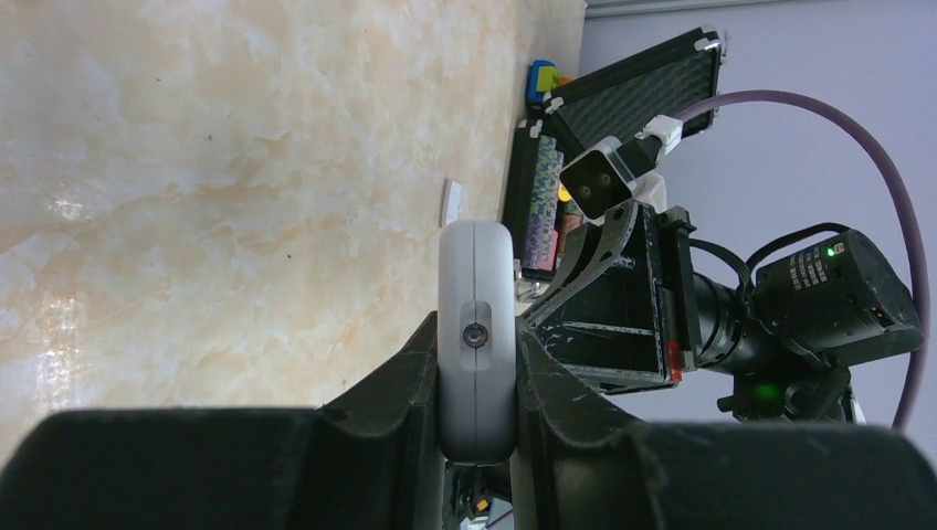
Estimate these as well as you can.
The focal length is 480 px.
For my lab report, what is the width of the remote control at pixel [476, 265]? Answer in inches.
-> 0.6 in.
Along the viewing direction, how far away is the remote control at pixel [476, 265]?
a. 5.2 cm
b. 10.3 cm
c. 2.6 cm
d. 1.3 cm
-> b
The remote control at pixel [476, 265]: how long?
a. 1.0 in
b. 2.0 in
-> b
